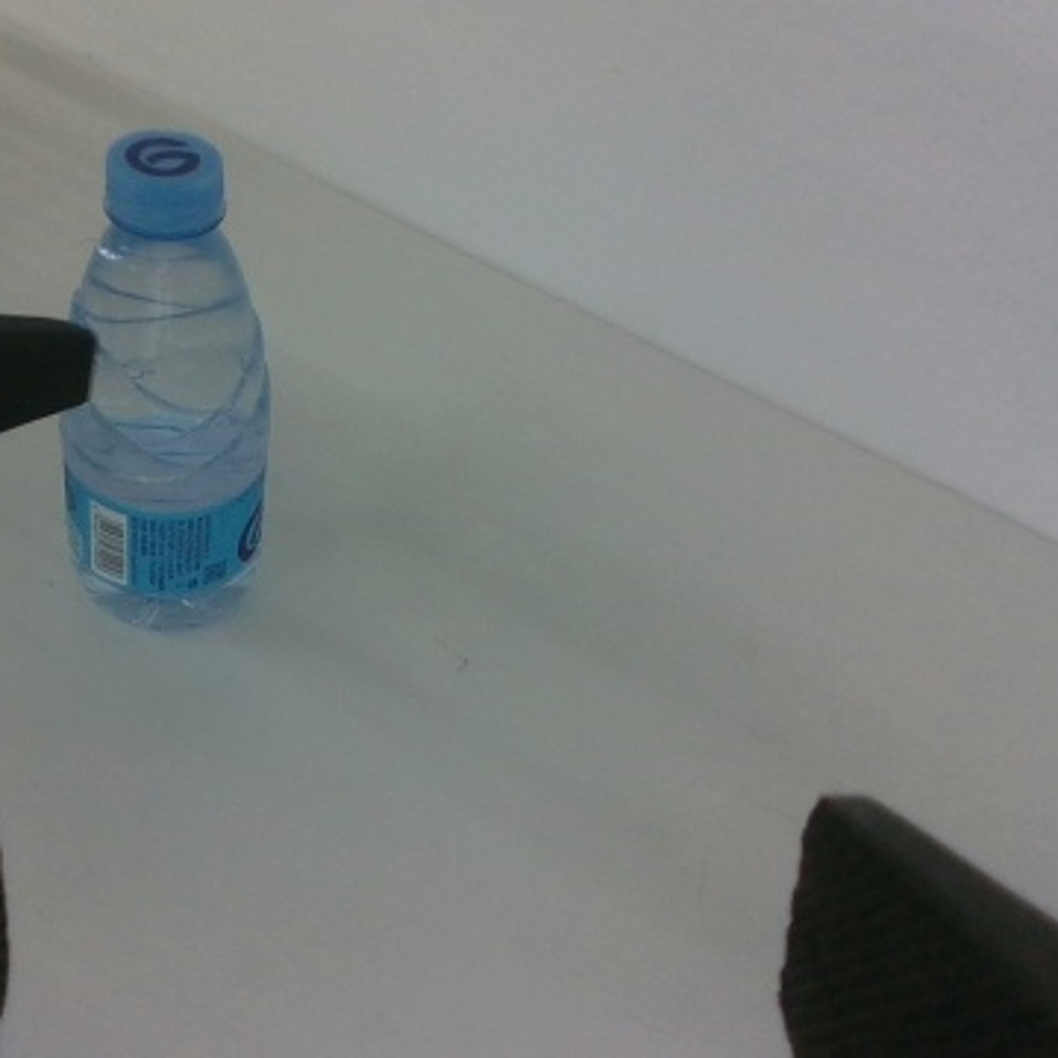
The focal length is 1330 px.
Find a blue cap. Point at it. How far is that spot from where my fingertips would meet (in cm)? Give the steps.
Where the fingertips would meet: pixel (408, 881), depth ≈ 11.9 cm
Blue cap: pixel (163, 163), depth ≈ 34.7 cm
Ahead = object depth - fingertip depth = 34.7 - 11.9 = 22.8 cm
Right of the fingertips ≈ -5.1 cm
Down from the fingertips ≈ -12.6 cm
Total distance = √(ahead² + right² + down²) = √(22.8² + (-5.1)² + (-12.6)²) = 26.5 cm
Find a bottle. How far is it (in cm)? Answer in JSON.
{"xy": [168, 436], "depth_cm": 38.7}
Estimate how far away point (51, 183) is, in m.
0.639
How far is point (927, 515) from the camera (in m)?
0.547
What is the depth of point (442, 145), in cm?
62.2
